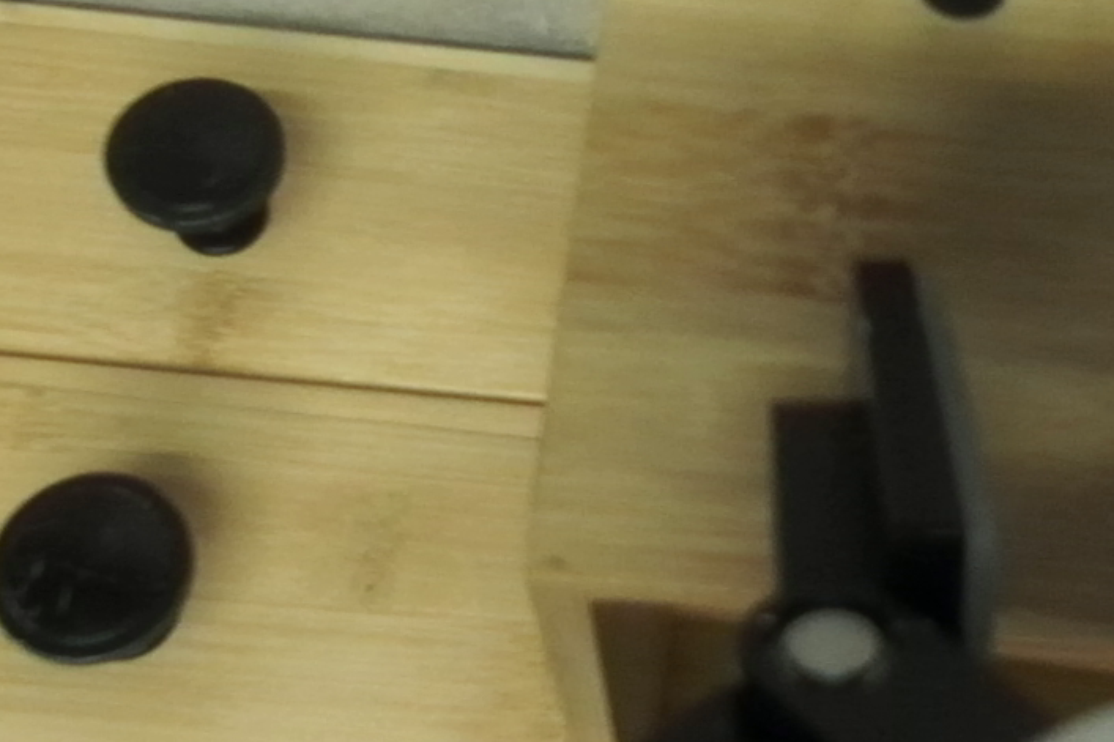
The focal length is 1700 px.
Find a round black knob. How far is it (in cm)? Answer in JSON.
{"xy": [193, 152], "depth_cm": 30.3}
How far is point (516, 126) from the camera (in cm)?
34.0
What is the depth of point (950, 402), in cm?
12.8
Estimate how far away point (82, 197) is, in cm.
32.1
